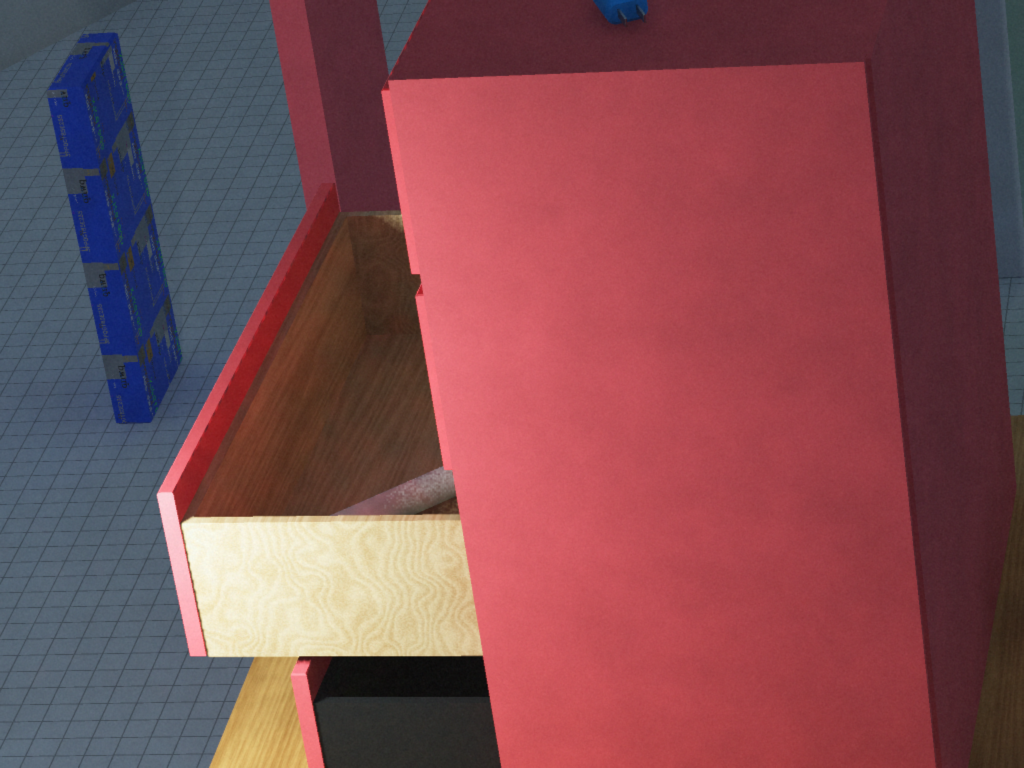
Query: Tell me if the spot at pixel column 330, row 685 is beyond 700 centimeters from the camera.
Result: no
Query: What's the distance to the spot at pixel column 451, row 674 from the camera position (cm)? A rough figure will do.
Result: About 309 centimeters from the camera.
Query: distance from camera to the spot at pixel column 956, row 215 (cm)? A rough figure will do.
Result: About 291 centimeters.
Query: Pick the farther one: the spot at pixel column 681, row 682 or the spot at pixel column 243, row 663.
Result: I think the spot at pixel column 243, row 663.
